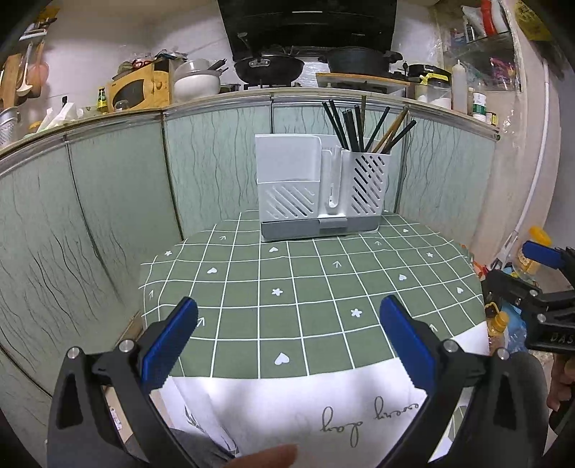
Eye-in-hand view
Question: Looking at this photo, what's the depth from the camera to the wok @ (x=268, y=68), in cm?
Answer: Roughly 71.7 cm.

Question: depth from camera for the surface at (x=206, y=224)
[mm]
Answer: Maybe 901 mm.

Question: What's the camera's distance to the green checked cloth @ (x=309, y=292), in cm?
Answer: That's 28.9 cm.

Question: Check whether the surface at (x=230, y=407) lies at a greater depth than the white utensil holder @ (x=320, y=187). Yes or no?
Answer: no

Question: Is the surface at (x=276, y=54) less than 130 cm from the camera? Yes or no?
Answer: yes

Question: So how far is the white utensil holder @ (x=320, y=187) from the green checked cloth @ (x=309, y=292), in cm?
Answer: It comes to 18.0 cm.

